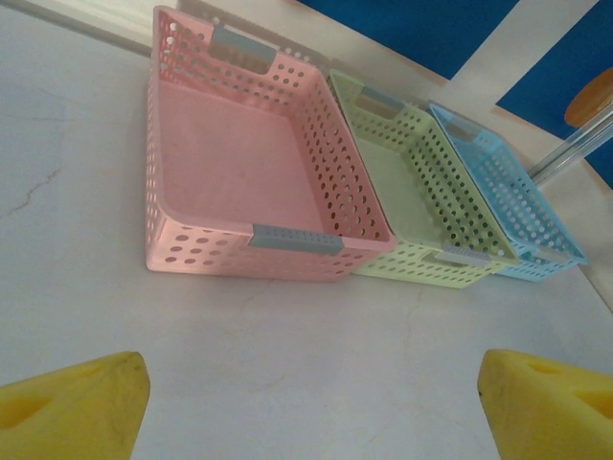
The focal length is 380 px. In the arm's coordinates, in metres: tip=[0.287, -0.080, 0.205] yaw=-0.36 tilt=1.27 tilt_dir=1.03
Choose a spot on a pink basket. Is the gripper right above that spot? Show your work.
Pink basket: at (261, 192)
Where the gripper would land: below the picture
Gap right in the picture ≈ 0.038 m
Gap up in the picture ≈ 0.278 m
Picture right, in the arm's axes = (cos(yaw), sin(yaw)) = (cos(-0.36), sin(-0.36)) = (0.936, -0.352)
Picture up, in the arm's axes = (-sin(yaw), cos(yaw)) = (0.352, 0.936)
Move = gap right * picture right + gap up * picture up = 0.038 * (0.936, -0.352) + 0.278 * (0.352, 0.936) = (0.133, 0.247) m
New position = tip + move = (0.287, -0.080) + (0.133, 0.247) = (0.420, 0.167) m
Length of the move = sqrt(0.133^2 + 0.247^2) = 0.281 m
Lined up (within 0.02 m)? 0.281 >= 0.02, so no
